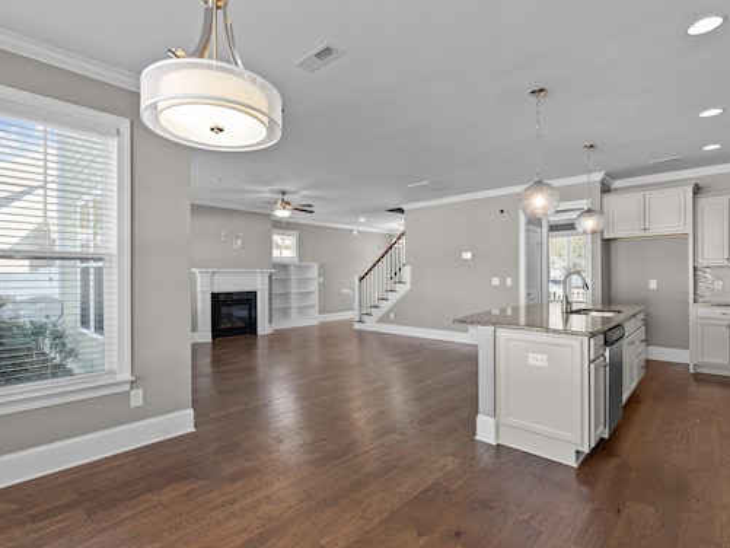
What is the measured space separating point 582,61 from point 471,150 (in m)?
1.96

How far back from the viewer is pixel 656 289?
18.7 ft

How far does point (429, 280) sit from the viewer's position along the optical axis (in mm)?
7828

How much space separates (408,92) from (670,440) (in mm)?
3378

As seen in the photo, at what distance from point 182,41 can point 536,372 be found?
324 centimetres

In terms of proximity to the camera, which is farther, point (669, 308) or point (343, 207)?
point (343, 207)

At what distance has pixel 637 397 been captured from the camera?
13.4 feet

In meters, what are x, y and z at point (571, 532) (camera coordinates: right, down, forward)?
(1.03, 1.29, 1.96)

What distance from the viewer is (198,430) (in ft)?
10.5

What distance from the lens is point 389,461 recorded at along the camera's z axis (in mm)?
2713

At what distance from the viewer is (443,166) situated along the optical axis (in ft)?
17.5

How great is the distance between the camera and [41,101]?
2.50 meters

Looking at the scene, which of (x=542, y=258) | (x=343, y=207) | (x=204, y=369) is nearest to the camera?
(x=204, y=369)

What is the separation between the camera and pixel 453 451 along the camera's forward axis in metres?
2.87

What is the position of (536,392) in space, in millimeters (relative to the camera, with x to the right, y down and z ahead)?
(1236, 854, 2833)

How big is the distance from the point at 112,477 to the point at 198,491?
629 millimetres

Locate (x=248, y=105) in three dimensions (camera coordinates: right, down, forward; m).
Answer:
(-0.37, -0.53, 1.25)

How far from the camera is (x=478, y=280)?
23.2 ft

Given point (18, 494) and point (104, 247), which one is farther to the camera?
point (104, 247)

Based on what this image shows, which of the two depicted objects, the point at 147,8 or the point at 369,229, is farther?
the point at 369,229

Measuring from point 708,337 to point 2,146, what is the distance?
23.1 feet

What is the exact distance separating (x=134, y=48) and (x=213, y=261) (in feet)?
19.4

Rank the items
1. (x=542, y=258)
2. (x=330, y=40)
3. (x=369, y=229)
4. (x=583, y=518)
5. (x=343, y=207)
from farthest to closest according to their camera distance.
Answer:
(x=369, y=229) > (x=343, y=207) > (x=542, y=258) > (x=330, y=40) > (x=583, y=518)
